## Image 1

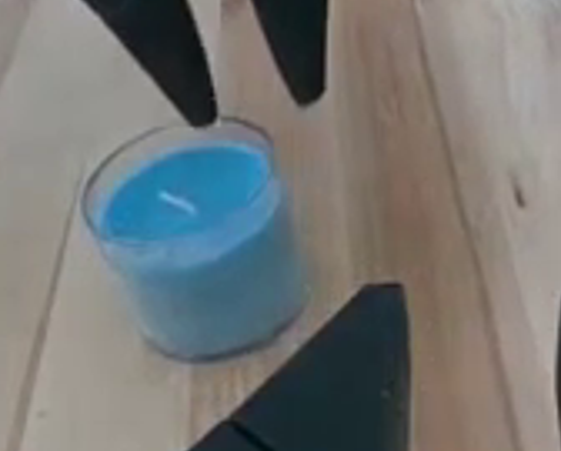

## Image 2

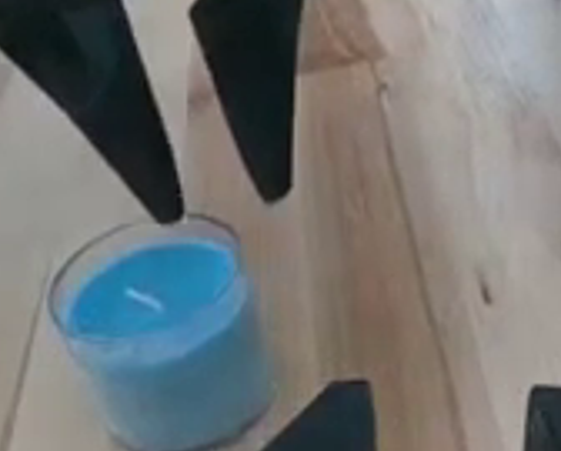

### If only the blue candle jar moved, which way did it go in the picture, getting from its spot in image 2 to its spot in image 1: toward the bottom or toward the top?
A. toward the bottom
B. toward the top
B

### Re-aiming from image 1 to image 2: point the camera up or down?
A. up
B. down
A

